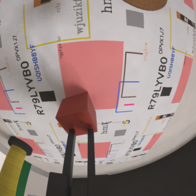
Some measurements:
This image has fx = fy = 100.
Between point [49, 82] and point [151, 152], the object deeper in the scene is point [151, 152].
Between the cube at pixel [77, 113] and point [190, 70], the object deeper in the scene is point [190, 70].
Between point [24, 46] and point [94, 146], the object deeper in the scene is point [94, 146].
Between point [113, 21] and point [135, 100], the object deeper in the scene is point [135, 100].
As the crow flies, point [151, 152] to the cube at pixel [77, 113] is 37.4 cm.
The distance of point [94, 146] from point [135, 100] is about 15.0 cm.
